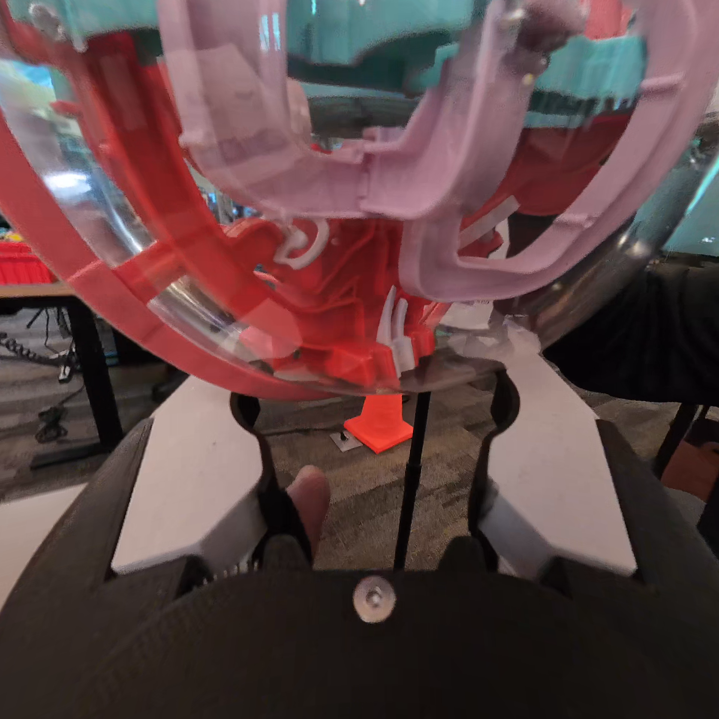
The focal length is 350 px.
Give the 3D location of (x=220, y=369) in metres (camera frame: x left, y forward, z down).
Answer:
(0.030, 0.077, 0.002)

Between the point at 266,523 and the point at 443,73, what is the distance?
8.3 centimetres

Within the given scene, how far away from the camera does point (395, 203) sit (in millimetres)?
49

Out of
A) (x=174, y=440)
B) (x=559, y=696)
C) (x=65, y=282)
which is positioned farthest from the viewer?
(x=174, y=440)

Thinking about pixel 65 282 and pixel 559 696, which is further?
pixel 65 282

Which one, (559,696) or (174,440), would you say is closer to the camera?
(559,696)

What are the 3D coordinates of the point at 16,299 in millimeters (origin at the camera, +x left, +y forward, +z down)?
(1210, 1292, -216)

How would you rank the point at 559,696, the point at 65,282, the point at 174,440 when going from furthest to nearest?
the point at 174,440 > the point at 65,282 > the point at 559,696

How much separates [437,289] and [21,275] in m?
1.71

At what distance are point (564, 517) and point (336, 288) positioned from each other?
0.06 meters

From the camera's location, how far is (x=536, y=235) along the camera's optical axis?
0.06 metres

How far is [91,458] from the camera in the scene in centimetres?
160.5

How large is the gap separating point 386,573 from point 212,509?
3.5 centimetres

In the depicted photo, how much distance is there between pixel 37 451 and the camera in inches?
64.43

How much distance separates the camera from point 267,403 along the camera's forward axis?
84.11 inches

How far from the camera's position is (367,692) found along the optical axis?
41mm

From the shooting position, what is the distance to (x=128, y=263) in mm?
59

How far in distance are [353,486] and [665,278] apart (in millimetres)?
1373

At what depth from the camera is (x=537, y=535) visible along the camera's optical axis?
0.194 feet

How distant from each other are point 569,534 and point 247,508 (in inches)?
2.34

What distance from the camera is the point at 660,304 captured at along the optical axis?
12.47 inches

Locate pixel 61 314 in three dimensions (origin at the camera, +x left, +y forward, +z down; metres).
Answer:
(2.110, 2.577, -0.327)

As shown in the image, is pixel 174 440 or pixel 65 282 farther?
pixel 174 440
